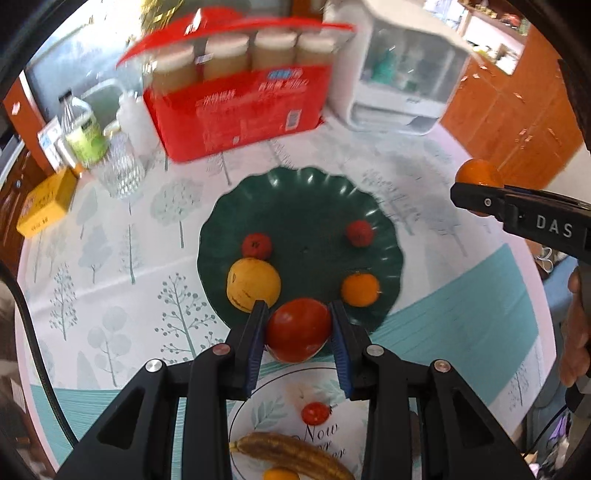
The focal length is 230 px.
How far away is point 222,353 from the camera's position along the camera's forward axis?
7.5 cm

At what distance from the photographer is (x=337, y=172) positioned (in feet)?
1.119

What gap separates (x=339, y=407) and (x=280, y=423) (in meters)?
0.065

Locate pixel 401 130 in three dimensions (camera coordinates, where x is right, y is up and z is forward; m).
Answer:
(0.240, 0.267, 0.415)

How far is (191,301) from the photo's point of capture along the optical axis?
0.239 m

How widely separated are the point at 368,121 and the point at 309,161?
0.179 metres

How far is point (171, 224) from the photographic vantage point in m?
0.278

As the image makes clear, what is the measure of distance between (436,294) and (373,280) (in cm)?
12.4

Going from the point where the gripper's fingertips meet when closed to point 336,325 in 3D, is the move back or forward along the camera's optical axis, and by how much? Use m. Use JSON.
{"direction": "back", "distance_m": 0.032}

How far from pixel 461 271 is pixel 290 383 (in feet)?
0.969

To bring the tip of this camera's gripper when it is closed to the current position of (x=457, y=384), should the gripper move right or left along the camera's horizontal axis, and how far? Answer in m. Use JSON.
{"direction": "right", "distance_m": 0.056}

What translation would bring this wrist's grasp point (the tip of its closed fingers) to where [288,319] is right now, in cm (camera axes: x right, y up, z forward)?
(-0.2, 0.3, -2.9)

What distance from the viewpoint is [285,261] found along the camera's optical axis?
0.860 feet

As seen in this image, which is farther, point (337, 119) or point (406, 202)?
point (337, 119)

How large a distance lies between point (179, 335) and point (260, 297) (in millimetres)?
115

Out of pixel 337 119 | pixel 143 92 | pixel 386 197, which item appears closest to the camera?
pixel 143 92

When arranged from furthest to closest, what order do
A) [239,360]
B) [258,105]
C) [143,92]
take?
[258,105] > [143,92] > [239,360]

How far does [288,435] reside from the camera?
18.3 cm

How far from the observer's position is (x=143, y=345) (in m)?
0.208

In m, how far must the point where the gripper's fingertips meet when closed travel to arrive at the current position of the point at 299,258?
0.138

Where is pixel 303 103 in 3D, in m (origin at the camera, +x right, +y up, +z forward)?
(0.016, 0.236, 0.312)

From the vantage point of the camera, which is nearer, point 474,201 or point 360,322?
point 474,201

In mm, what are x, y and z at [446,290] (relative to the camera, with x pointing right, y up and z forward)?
(219, -58, 270)

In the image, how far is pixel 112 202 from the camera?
0.943 feet

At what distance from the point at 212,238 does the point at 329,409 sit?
8.95 inches

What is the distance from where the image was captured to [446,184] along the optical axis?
1.197 ft

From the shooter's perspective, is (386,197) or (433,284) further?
(386,197)
